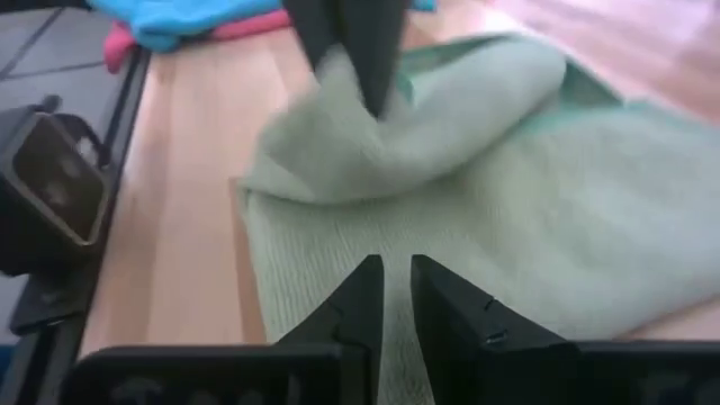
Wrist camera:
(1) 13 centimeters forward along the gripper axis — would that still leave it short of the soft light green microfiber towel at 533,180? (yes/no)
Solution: no
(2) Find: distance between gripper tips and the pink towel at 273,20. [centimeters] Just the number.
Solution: 30.6
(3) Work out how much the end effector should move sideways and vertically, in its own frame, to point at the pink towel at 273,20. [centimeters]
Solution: left 9.3 and up 9.7
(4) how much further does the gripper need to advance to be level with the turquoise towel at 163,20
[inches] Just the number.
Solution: 9.3
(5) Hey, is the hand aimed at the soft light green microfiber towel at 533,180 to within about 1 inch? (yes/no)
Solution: no
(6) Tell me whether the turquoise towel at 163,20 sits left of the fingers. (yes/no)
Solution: yes
